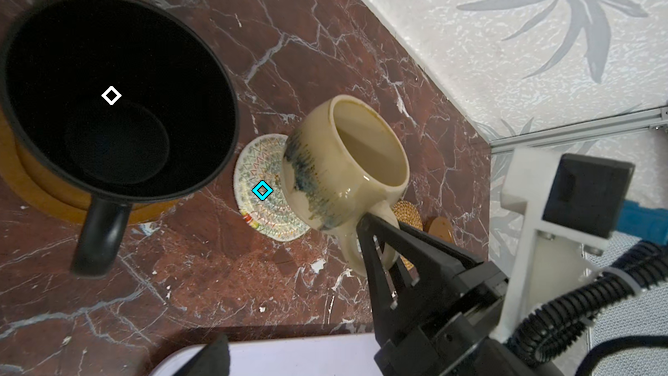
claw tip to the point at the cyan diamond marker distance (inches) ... 8
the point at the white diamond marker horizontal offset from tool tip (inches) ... left 7
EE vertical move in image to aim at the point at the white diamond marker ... up
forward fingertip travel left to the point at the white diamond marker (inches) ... 6
